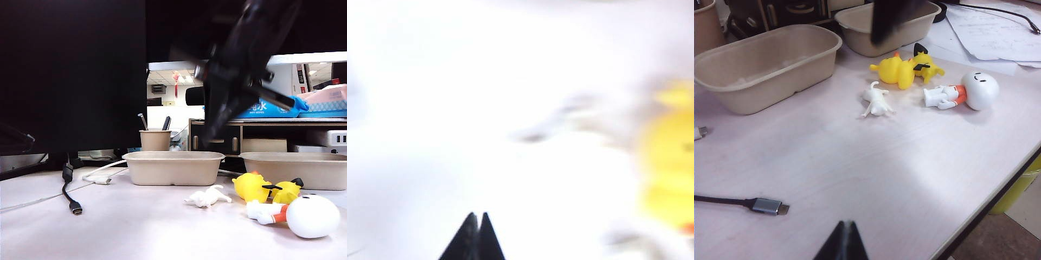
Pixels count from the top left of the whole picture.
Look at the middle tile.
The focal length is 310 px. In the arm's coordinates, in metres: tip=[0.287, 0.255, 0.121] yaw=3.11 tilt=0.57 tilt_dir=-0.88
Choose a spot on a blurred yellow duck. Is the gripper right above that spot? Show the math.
Blurred yellow duck: at (684, 159)
Spot straight below the gripper: (555, 144)
Error right in the image ≈ 0.064 m
Error up in the image ≈ 0.001 m
Image right, in the arm's axes = (cos(yaw), sin(yaw)) = (cos(3.11), sin(3.11)) = (-1.000, 0.032)
Image up, in the arm's axes = (-sin(yaw), cos(yaw)) = (-0.032, -1.000)
Move = error right * image right + error up * image up = 0.064 * (-1.000, 0.032) + 0.001 * (-0.032, -1.000) = (-0.064, 0.001) m
Target = tip + move = (0.287, 0.255) + (-0.064, 0.001) = (0.223, 0.256) m
Length of the move = sqrt((-0.064)^2 + 0.001^2) = 0.064 m
Lined up (within 0.02 m)? 0.064 >= 0.02, so no
